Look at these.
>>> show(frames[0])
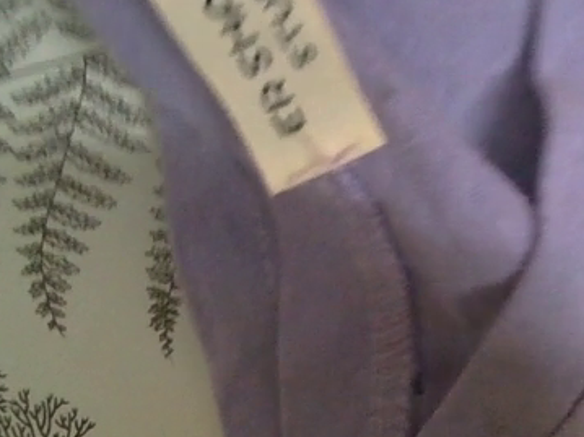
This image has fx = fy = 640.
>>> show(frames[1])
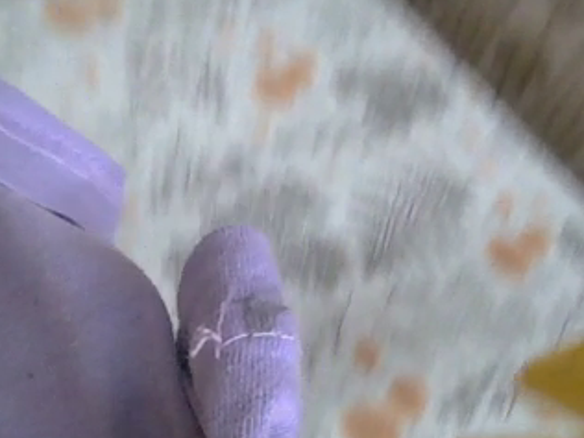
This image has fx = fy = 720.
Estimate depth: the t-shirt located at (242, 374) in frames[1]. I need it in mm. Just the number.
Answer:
85
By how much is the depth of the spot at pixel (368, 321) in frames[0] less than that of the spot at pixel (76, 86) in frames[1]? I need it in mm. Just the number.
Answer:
441
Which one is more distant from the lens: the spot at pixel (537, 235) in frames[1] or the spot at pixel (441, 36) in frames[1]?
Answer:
spot at pixel (441, 36) in frames[1]
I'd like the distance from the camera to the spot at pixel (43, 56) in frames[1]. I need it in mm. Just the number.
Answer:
548
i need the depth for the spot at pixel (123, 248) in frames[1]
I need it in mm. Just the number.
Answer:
467
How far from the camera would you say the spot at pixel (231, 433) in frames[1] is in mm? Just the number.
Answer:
79
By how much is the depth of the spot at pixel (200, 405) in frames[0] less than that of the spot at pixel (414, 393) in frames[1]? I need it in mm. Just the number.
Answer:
371
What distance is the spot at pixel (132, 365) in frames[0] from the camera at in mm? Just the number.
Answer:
111
